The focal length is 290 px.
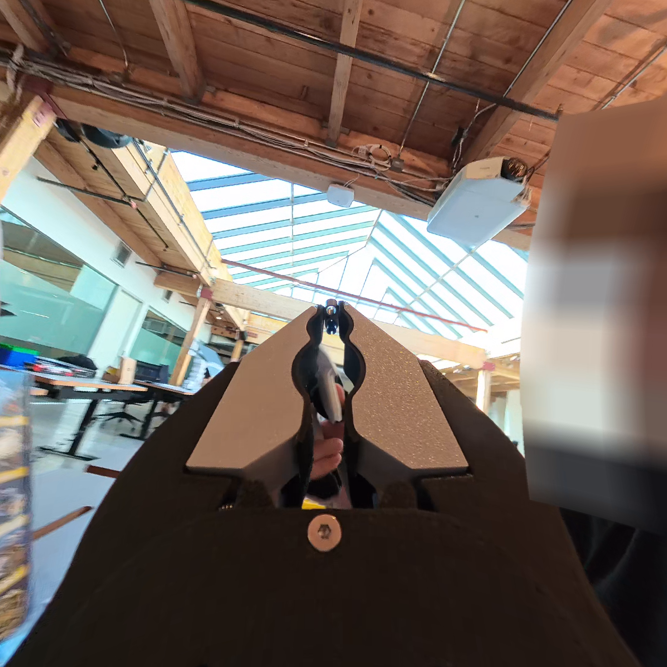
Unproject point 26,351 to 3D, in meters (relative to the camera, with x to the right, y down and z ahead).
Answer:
(-2.211, 0.130, 2.071)

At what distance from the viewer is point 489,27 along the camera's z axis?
1.827 meters

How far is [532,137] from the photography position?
2392 mm

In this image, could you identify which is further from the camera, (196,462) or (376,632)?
(196,462)

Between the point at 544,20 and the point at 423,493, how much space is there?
285.2 centimetres

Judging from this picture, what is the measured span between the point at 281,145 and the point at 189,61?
0.868 meters

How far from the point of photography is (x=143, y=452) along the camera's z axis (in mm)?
68

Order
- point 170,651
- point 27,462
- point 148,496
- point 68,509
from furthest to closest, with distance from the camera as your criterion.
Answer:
1. point 68,509
2. point 27,462
3. point 148,496
4. point 170,651

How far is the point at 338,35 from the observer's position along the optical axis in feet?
6.687

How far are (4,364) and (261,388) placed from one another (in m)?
2.868

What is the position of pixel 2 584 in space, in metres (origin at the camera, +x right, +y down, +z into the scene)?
(-0.274, 0.208, 0.239)

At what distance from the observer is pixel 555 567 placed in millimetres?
49

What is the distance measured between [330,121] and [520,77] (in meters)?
1.372

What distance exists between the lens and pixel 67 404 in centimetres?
494.9

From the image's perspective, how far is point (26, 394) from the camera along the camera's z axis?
28.8cm

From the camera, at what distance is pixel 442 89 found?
2.210 m

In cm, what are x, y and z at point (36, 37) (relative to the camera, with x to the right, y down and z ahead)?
(-236.4, -235.6, 228.2)

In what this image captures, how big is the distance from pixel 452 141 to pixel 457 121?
18.4 centimetres

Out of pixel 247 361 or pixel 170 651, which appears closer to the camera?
pixel 170 651

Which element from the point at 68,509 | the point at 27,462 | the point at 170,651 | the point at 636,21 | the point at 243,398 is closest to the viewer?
the point at 170,651

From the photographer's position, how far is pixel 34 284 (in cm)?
416.7

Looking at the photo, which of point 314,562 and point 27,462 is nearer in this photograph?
point 314,562

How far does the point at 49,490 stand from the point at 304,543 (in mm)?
769
